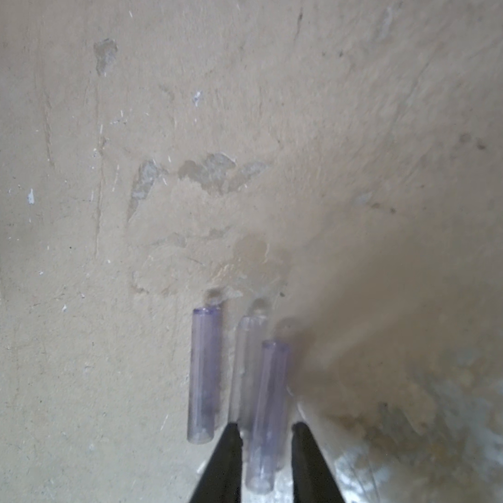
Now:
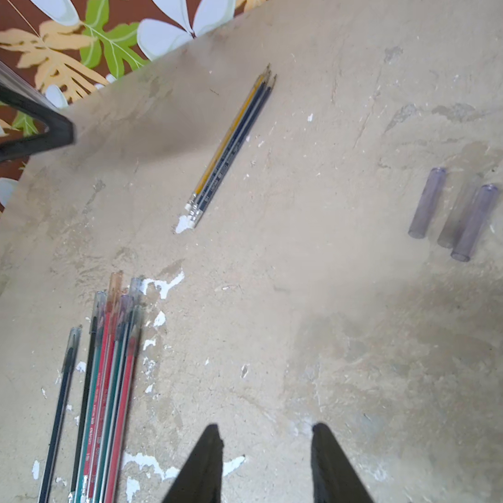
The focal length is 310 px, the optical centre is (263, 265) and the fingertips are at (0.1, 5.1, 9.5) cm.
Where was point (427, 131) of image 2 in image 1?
[180, 216]
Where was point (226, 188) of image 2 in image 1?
out of view
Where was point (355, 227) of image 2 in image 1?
[128, 409]
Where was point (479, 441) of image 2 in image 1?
out of view
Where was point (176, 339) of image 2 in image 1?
out of view
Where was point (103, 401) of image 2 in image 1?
out of view
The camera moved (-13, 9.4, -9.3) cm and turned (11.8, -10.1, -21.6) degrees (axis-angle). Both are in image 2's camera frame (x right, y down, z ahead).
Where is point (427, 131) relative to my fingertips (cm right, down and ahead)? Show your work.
Same point in image 1: (180, 216)
Lens distortion: small
Corrected for the turn = (180, 216) rotated by (-11.8, 10.1, 21.6) degrees = (247, 264)
Parallax in x = 247 - 427 = -180 px
Pixels from centre = 247 - 263 = -16 px
Depth = (focal length * move right - pixels from centre * move ahead) / parallax = (310 * (-13) - (-16) * (-9.3)) / (-180) = (-4030 - 148.8) / (-180) = -4178.8 / (-180) = 23.2 cm
Right of the camera ≈ 12.3 cm
Down from the camera ≈ -9.3 cm
From the fingertips = (right, down, depth) - fingertips = (12.3, -9.3, 23.2) - (0.1, 5.1, 9.5) = (12.2, -14.4, 13.7) cm
Between the fingers? no
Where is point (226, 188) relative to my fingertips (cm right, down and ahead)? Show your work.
Same point in image 1: out of view, so can't triangulate
Estimated depth ≈ 32.3 cm
Right of the camera ≈ -3.9 cm
Down from the camera ≈ -7.4 cm
From the fingertips = (right, down, depth) - fingertips = (-3.9, -7.4, 32.3) - (0.1, 5.1, 9.5) = (-4.0, -12.5, 22.8) cm
Between the fingers? no
